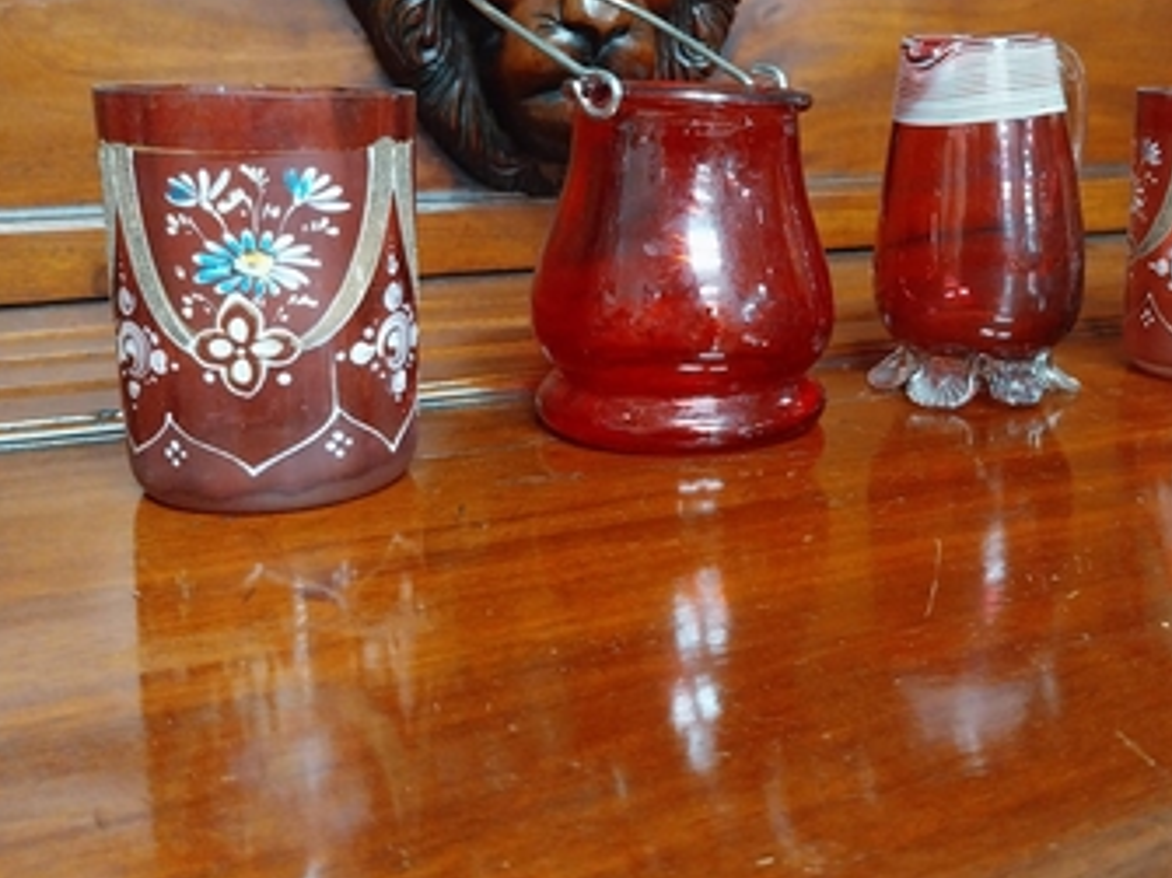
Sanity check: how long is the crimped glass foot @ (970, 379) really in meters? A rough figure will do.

0.06 meters

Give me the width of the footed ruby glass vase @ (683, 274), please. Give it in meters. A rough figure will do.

0.07 meters

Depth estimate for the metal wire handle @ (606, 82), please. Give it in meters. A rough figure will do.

0.47 meters

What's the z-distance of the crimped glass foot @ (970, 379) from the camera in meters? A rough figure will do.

0.53 meters

